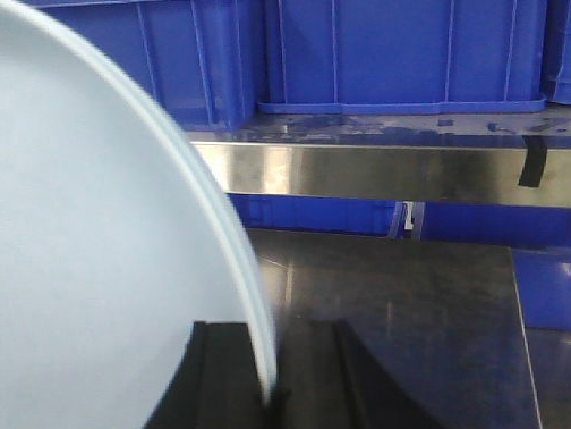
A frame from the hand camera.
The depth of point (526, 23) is 66.1 cm.
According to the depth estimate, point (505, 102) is 65.9 cm from the camera.
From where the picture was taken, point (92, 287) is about 13.4 cm away.
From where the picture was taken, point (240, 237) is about 10.9 cm away.
